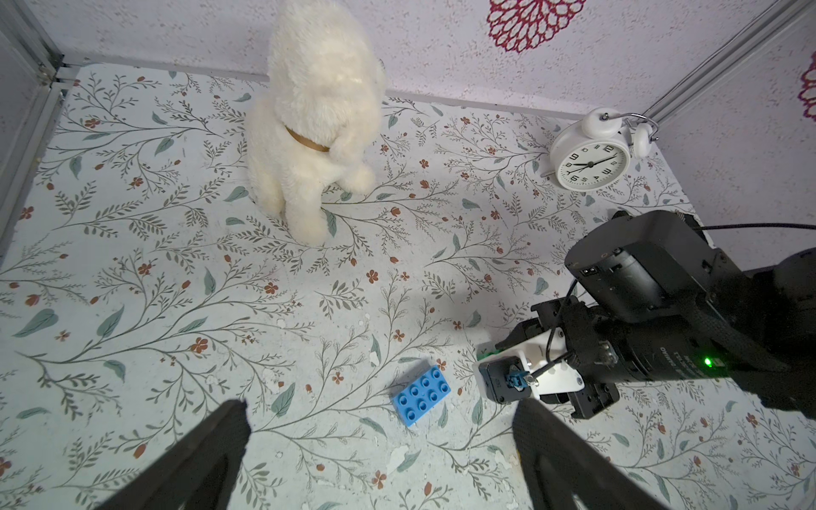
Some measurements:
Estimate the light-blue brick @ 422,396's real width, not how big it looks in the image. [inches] 1.3 in
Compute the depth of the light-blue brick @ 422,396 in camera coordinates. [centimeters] 31.5 cm
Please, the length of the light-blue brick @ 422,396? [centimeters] 6.3 cm
